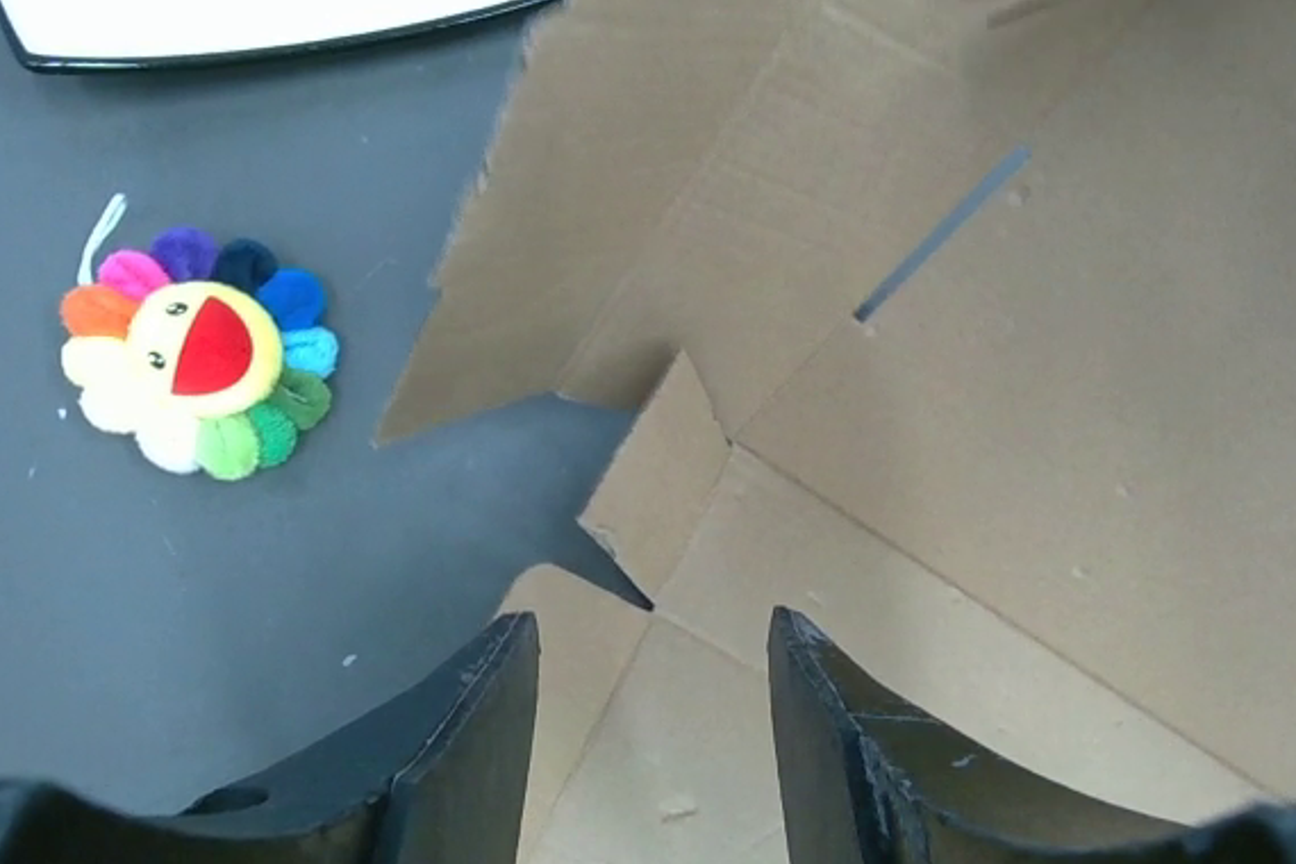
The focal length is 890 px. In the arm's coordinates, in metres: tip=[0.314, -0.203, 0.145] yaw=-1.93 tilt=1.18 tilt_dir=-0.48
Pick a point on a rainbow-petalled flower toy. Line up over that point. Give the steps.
Rainbow-petalled flower toy: pixel (198, 351)
Where the gripper would land: (534, 699)
Gap right in the image ~ -0.100 m
Gap up in the image ~ 0.090 m
Image right, in the arm's axes = (cos(yaw), sin(yaw)) = (cos(-1.93), sin(-1.93)) = (-0.352, -0.936)
Image up, in the arm's axes = (-sin(yaw), cos(yaw)) = (0.936, -0.352)
Move = gap right * image right + gap up * image up = -0.100 * (-0.352, -0.936) + 0.090 * (0.936, -0.352) = (0.119, 0.062) m
Target = tip + move = (0.314, -0.203) + (0.119, 0.062) = (0.433, -0.141) m
Length of the move = sqrt(0.119**2 + 0.062**2) = 0.134 m
Already lined up (within 0.02 m)? 0.134 >= 0.02, so no
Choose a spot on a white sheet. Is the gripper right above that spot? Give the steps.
White sheet: pixel (246, 7)
Where the gripper would land: (534, 699)
Gap right in the image ~ -0.103 m
Gap up in the image ~ 0.205 m
Image right, in the arm's axes = (cos(yaw), sin(yaw)) = (cos(-1.93), sin(-1.93)) = (-0.352, -0.936)
Image up, in the arm's axes = (-sin(yaw), cos(yaw)) = (0.936, -0.352)
Move = gap right * image right + gap up * image up = -0.103 * (-0.352, -0.936) + 0.205 * (0.936, -0.352) = (0.228, 0.024) m
Target = tip + move = (0.314, -0.203) + (0.228, 0.024) = (0.542, -0.179) m
Length of the move = sqrt(0.228**2 + 0.024**2) = 0.229 m
Lined up (within 0.02 m)? 0.229 >= 0.02, so no
